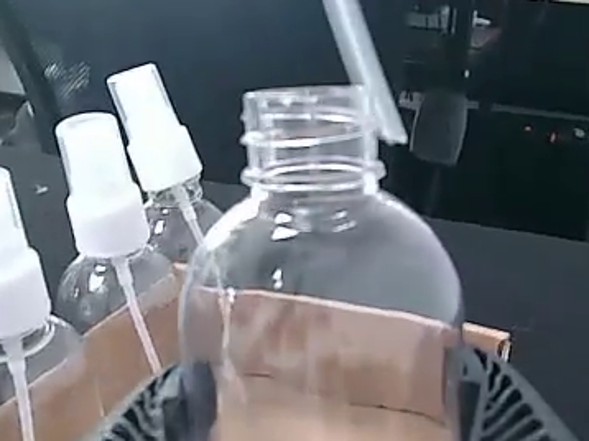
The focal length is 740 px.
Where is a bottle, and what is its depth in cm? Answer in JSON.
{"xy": [321, 298], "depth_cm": 10.8}
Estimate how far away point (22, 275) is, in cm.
19.4
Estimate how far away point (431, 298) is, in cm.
11.5
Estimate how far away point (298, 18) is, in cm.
77.2
